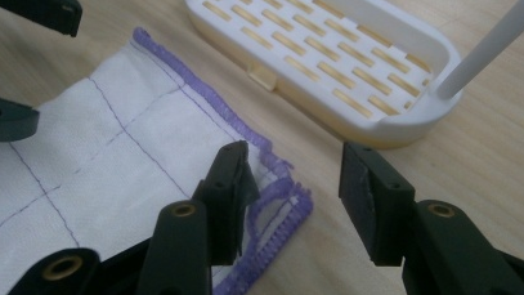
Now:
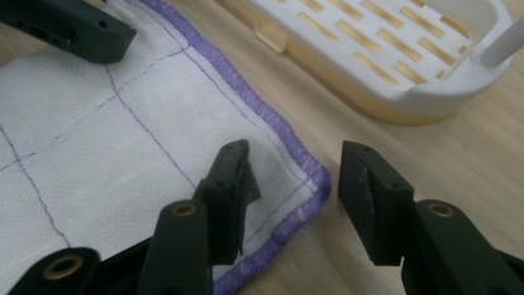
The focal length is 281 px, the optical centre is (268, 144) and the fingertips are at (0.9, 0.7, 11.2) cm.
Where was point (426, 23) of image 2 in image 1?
[394, 61]
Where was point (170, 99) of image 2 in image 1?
[171, 131]
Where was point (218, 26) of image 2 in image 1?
[215, 69]
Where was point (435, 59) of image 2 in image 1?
[403, 92]
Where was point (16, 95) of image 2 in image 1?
[40, 137]
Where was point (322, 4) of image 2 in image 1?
[305, 48]
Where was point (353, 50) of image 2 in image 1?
[332, 87]
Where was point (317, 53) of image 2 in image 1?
[302, 91]
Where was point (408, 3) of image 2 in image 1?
[378, 44]
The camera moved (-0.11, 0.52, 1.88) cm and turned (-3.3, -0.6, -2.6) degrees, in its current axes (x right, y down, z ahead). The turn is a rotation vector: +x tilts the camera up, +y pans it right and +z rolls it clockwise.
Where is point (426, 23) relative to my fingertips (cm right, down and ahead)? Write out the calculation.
In image 1: (394, 61)
Lens distortion: small
With the camera's turn undone = (394, 61) rotated by (3.3, 0.6, 2.6) degrees = (404, 49)
Parallax in y = 49 - 23 = 26 px
Pixels from centre = 49 - 144 = -95 px
Depth = (focal length * move down - pixels from centre * move ahead) / parallax = (281 * 0.52 - (-95) * 1.88) / 26 = (146.12 - (-178.6)) / 26 = 324.72 / 26 = 12.5 cm
Right of the camera = (x - centre x) * depth / focal length = (426 - 268) * 12.5 / 281 = 7.0 cm
Down from the camera = (y - centre y) * depth / focal length = (23 - 144) * 12.5 / 281 = -5.4 cm
Offset = (right, down, depth) - fingertips = (7.0, -5.4, 12.5) - (0.9, 0.7, 11.2) = (6.1, -6.1, 1.3) cm
Would closing now pinch that exact spot? no
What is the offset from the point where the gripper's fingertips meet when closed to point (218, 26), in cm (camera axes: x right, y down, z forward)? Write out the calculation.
In image 1: (215, 69)
Lens distortion: small
With the camera's turn undone = (215, 69) rotated by (3.3, 0.6, 2.6) degrees = (221, 49)
Parallax in y = 49 - 26 = 23 px
Pixels from centre = 49 - 144 = -95 px
Depth = (focal length * move down - pixels from centre * move ahead) / parallax = (281 * 0.52 - (-95) * 1.88) / 23 = (146.12 - (-178.6)) / 23 = 324.72 / 23 = 14.1 cm
Right of the camera = (x - centre x) * depth / focal length = (218 - 268) * 14.1 / 281 = -2.5 cm
Down from the camera = (y - centre y) * depth / focal length = (26 - 144) * 14.1 / 281 = -5.9 cm
Offset = (right, down, depth) - fingertips = (-2.5, -5.9, 14.1) - (0.9, 0.7, 11.2) = (-3.4, -6.6, 2.9) cm
Would closing now pinch that exact spot? no
